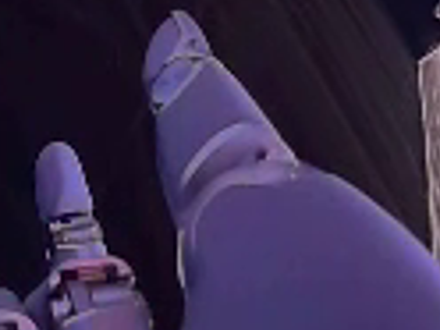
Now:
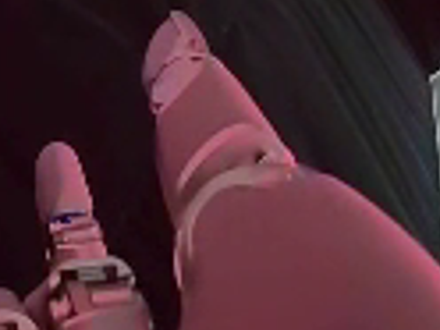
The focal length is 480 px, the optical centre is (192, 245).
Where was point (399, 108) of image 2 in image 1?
[385, 90]
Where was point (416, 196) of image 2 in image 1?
[401, 180]
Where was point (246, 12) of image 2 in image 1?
out of view
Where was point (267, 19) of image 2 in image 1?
out of view
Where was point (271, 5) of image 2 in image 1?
out of view
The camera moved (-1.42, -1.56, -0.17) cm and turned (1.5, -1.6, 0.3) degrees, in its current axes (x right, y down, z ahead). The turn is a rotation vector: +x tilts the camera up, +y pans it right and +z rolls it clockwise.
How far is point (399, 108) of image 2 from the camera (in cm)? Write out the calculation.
Match in image 1: (385, 90)
Lens distortion: too large to triangulate
Depth by eye ~ 215.5 cm
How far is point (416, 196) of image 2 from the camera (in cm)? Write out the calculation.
Match in image 1: (401, 180)
Lens distortion: too large to triangulate
Depth by eye ~ 192.6 cm
